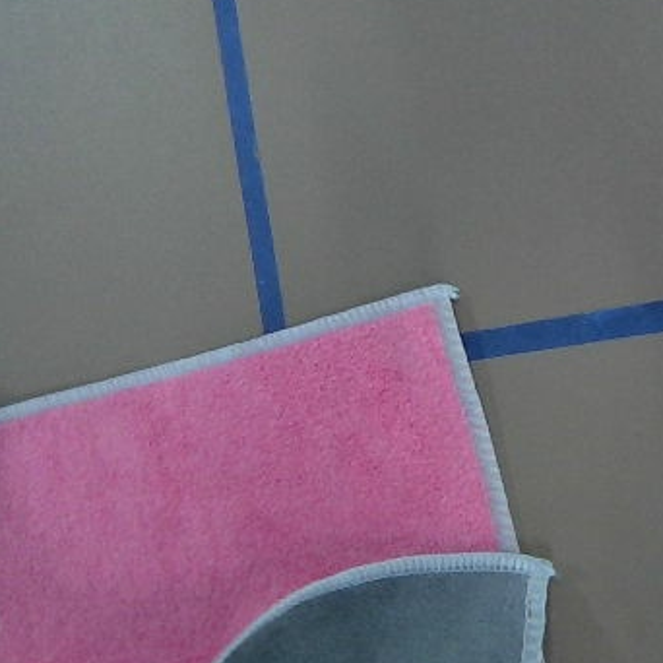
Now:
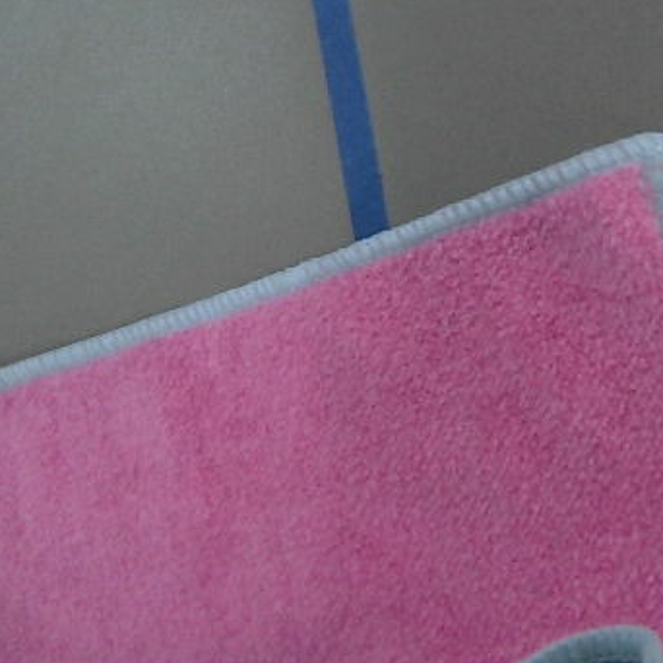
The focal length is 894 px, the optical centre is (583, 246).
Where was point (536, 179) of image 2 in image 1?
[373, 306]
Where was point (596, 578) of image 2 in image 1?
[402, 544]
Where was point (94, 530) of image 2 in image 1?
[84, 513]
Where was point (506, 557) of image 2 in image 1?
[351, 531]
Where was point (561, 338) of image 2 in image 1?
[386, 402]
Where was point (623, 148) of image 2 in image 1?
[423, 293]
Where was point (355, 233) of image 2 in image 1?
[264, 328]
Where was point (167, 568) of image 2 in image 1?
[135, 539]
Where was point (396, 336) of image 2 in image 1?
[288, 395]
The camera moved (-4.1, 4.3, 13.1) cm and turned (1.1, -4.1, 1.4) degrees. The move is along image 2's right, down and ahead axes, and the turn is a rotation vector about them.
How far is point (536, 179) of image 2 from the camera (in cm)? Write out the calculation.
Match in image 1: (373, 306)
Lens distortion: small
Corrected for the turn = (373, 306) rotated by (-1.1, 4.1, -1.4) degrees = (441, 327)
Parallax in y = 327 - 179 = 148 px
Pixels from centre = 327 - 246 = 81 px
Depth = (focal length * move down - pixels from centre * move ahead) / parallax = (894 * 4.3 - 81 * 13.1) / 148 = (3844.2 - 1061.1) / 148 = 2783.1 / 148 = 18.8 cm
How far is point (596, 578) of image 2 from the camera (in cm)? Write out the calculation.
Match in image 1: (402, 544)
Lens distortion: small
Corrected for the turn = (402, 544) rotated by (-1.1, 4.1, -1.4) degrees = (474, 563)
Parallax in x = 474 - 596 = -122 px
Pixels from centre = 474 - 583 = -109 px
Depth = (focal length * move right - pixels from centre * move ahead) / parallax = (894 * (-4.1) - (-109) * 13.1) / (-122) = (-3665.4 - (-1427.9)) / (-122) = -2237.5 / (-122) = 18.3 cm
